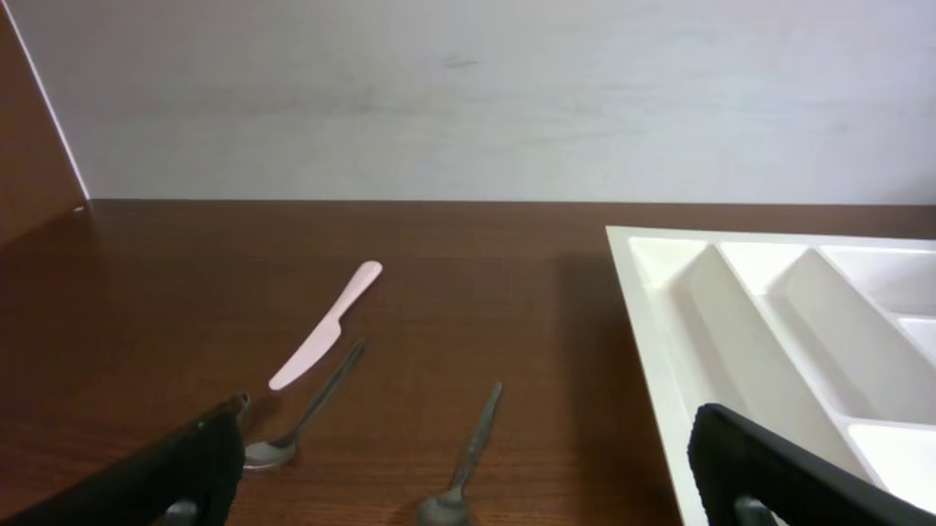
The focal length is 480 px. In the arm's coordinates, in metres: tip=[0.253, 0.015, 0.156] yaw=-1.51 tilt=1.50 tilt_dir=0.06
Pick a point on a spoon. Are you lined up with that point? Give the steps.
Spoon: at (268, 453)
Going straight down, the gripper lands: below the picture
Offset right in the picture ≈ -0.119 m
Offset up in the picture ≈ 0.119 m
Picture right, in the arm's axes = (cos(yaw), sin(yaw)) = (cos(-1.51), sin(-1.51)) = (0.061, -0.998)
Picture up, in the arm's axes = (-sin(yaw), cos(yaw)) = (0.998, 0.061)
Move = offset right · picture right + offset up · picture up = -0.119 · (0.061, -0.998) + 0.119 · (0.998, 0.061) = (0.112, 0.126) m
Target = tip + move = (0.253, 0.015) + (0.112, 0.126) = (0.365, 0.141) m
Length of the move = √(0.112² + 0.126²) = 0.169 m
Lined up (within 0.02 m)? 0.169 ≥ 0.02, so no
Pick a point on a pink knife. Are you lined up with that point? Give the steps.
Pink knife: at (326, 333)
Going straight down, the gripper lands: below the picture
Offset right in the picture ≈ -0.115 m
Offset up in the picture ≈ 0.235 m
Picture right, in the arm's axes = (cos(yaw), sin(yaw)) = (cos(-1.51), sin(-1.51)) = (0.061, -0.998)
Picture up, in the arm's axes = (-sin(yaw), cos(yaw)) = (0.998, 0.061)
Move = offset right · picture right + offset up · picture up = -0.115 · (0.061, -0.998) + 0.235 · (0.998, 0.061) = (0.228, 0.129) m
Target = tip + move = (0.253, 0.015) + (0.228, 0.129) = (0.481, 0.144) m
Length of the move = √(0.228² + 0.129²) = 0.262 m
Lined up (within 0.02 m)? 0.262 ≥ 0.02, so no
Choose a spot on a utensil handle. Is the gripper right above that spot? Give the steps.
Utensil handle: at (369, 271)
Going straight down, the gripper lands: below the picture
Offset right in the picture ≈ -0.097 m
Offset up in the picture ≈ 0.328 m
Picture right, in the arm's axes = (cos(yaw), sin(yaw)) = (cos(-1.51), sin(-1.51)) = (0.061, -0.998)
Picture up, in the arm's axes = (-sin(yaw), cos(yaw)) = (0.998, 0.061)
Move = offset right · picture right + offset up · picture up = -0.097 · (0.061, -0.998) + 0.328 · (0.998, 0.061) = (0.321, 0.117) m
Target = tip + move = (0.253, 0.015) + (0.321, 0.117) = (0.574, 0.132) m
Length of the move = √(0.321² + 0.117²) = 0.342 m
Lined up (within 0.02 m)? 0.342 ≥ 0.02, so no
